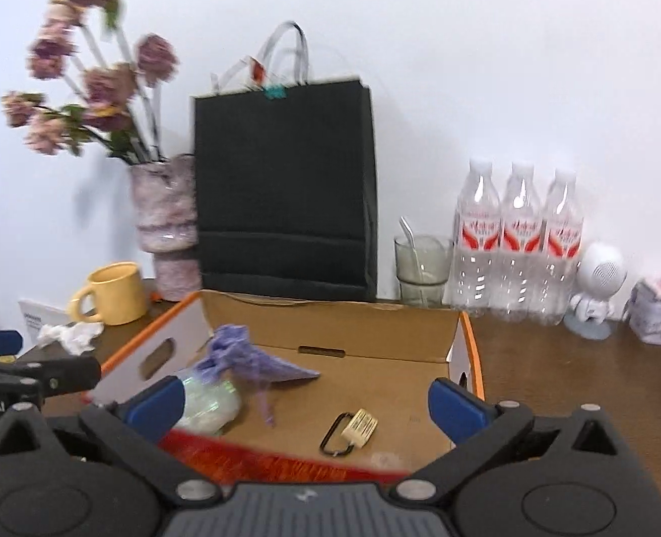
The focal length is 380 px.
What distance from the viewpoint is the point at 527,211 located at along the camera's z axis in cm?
46.5

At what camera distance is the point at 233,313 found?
1.532 ft

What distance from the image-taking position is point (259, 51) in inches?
20.97

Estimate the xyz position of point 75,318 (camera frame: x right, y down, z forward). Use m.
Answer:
(-0.394, 0.072, 0.480)

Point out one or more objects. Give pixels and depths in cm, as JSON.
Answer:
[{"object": "black clip", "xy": [326, 440], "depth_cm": 31.9}]

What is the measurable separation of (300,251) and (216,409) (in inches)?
10.18

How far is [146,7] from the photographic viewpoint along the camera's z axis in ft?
1.776

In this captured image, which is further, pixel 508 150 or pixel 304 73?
pixel 304 73

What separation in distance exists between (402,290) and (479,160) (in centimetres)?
21.9

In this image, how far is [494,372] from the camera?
0.405m

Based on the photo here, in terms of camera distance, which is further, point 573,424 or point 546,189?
point 546,189

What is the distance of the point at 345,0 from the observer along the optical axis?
1.536ft

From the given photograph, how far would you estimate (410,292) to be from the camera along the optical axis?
537 millimetres

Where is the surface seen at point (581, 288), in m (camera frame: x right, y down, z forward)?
(0.381, 0.024, 0.474)

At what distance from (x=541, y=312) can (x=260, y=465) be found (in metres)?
0.471

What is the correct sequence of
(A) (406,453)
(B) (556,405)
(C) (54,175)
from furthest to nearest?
(C) (54,175)
(B) (556,405)
(A) (406,453)

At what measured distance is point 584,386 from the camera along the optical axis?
0.359 metres

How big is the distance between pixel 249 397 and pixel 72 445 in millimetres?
330
